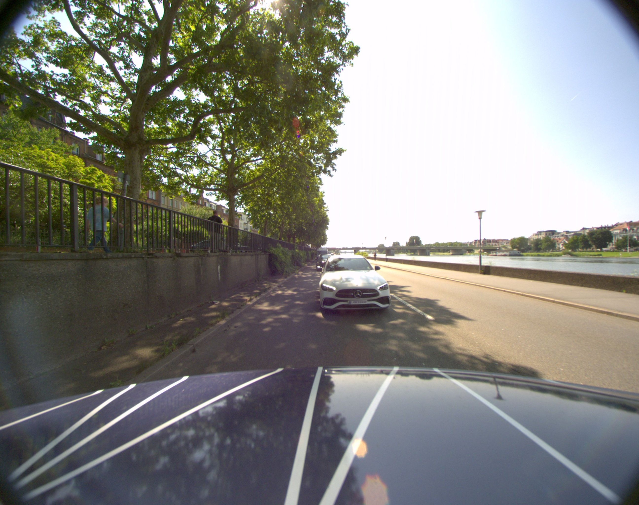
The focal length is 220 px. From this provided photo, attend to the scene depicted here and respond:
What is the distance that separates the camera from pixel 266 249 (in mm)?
13938

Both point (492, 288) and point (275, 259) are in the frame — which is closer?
point (492, 288)

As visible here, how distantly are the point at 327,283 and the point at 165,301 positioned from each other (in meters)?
3.66

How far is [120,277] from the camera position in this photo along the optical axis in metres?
3.77

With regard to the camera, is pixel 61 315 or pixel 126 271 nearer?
pixel 61 315

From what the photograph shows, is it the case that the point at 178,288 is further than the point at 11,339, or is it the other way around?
the point at 178,288

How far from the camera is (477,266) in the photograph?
47.1 feet

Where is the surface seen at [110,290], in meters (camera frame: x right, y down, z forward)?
(-3.35, 0.56, 3.57)

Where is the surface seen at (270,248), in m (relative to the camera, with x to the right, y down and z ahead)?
(-3.31, -0.42, 14.87)

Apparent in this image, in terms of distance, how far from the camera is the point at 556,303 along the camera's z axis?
269 inches

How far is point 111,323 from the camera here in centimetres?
356

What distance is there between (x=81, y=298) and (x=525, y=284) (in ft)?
47.7

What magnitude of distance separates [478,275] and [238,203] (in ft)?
72.6

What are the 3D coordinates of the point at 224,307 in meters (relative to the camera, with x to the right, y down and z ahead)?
(-2.80, 1.54, 6.54)

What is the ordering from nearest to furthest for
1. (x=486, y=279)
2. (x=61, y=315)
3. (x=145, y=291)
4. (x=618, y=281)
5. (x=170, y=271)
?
(x=61, y=315)
(x=145, y=291)
(x=170, y=271)
(x=618, y=281)
(x=486, y=279)

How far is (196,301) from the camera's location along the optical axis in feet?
19.6

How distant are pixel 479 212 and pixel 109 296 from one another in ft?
55.1

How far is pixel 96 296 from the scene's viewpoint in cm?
334

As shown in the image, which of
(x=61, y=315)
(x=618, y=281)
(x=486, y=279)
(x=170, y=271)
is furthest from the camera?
(x=486, y=279)

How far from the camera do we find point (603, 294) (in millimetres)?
7838

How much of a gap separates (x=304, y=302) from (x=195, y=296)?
10.7 feet

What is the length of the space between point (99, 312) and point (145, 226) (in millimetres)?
1821

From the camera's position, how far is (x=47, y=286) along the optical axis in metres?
2.76
